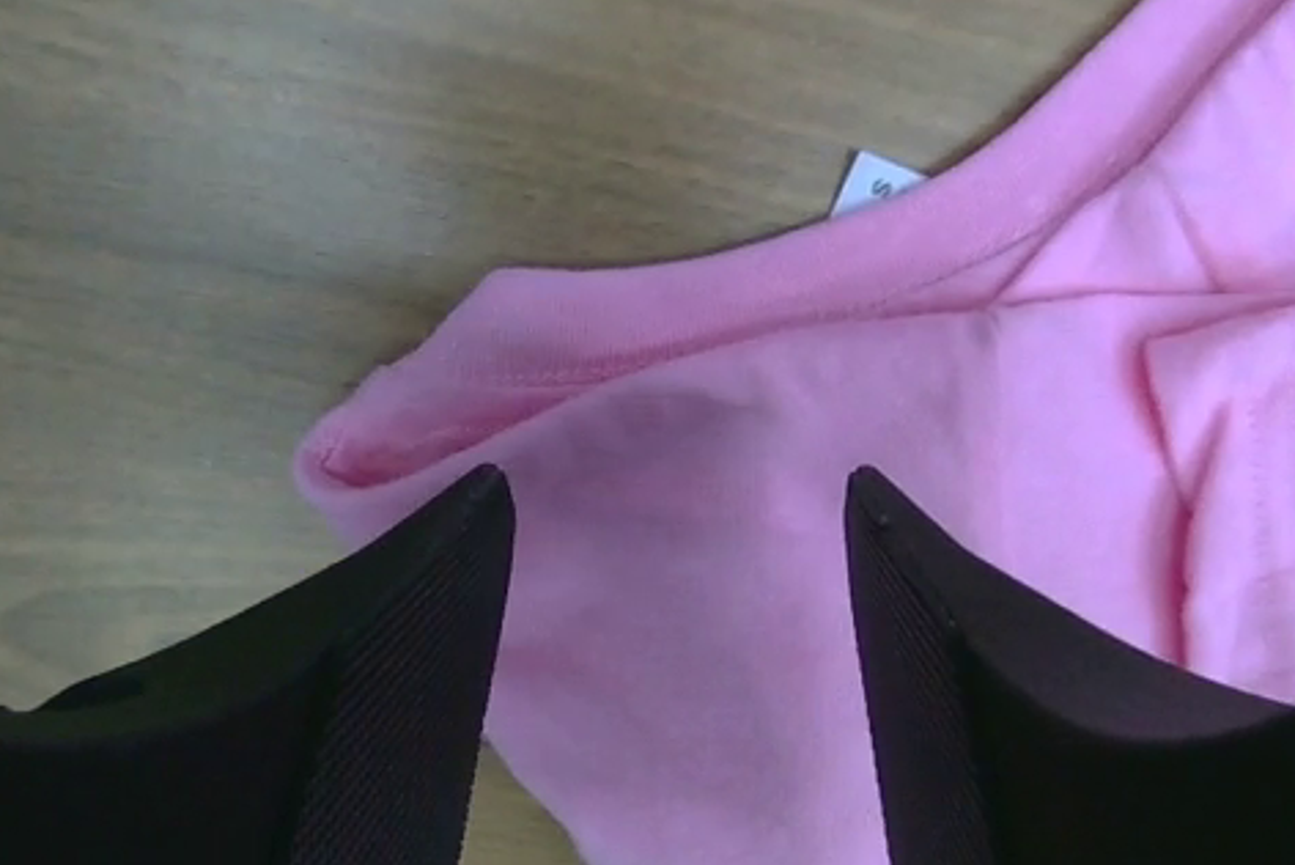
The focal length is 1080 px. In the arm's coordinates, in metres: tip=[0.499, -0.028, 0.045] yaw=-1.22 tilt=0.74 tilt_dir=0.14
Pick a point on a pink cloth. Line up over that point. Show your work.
Pink cloth: pixel (739, 594)
Going straight down, the gripper lands at: (653, 454)
Error right in the picture ≈ 0.014 m
Error up in the picture ≈ -0.024 m
Picture right, in the arm's axes = (cos(yaw), sin(yaw)) = (cos(-1.22), sin(-1.22)) = (0.344, -0.939)
Picture up, in the arm's axes = (-sin(yaw), cos(yaw)) = (0.939, 0.344)
Move = error right * picture right + error up * picture up = 0.014 * (0.344, -0.939) + (-0.024) * (0.939, 0.344) = (-0.018, -0.021) m
Goal = tip + move = (0.499, -0.028) + (-0.018, -0.021) = (0.481, -0.049) m
Length of the move = sqrt((-0.018)^2 + (-0.021)^2) = 0.028 m
Lined up already (within 0.02 m)? 0.028 >= 0.02, so no
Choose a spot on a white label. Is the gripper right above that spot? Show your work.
White label: pixel (873, 179)
Going straight down, the gripper lands at: (653, 454)
Error right in the picture ≈ 0.036 m
Error up in the picture ≈ 0.043 m
Picture right, in the arm's axes = (cos(yaw), sin(yaw)) = (cos(-1.22), sin(-1.22)) = (0.344, -0.939)
Picture up, in the arm's axes = (-sin(yaw), cos(yaw)) = (0.939, 0.344)
Move = error right * picture right + error up * picture up = 0.036 * (0.344, -0.939) + 0.043 * (0.939, 0.344) = (0.053, -0.019) m
Goal = tip + move = (0.499, -0.028) + (0.053, -0.019) = (0.552, -0.047) m
Length of the move = sqrt(0.053^2 + (-0.019)^2) = 0.056 m
Lined up (within 0.02 m)? 0.056 >= 0.02, so no
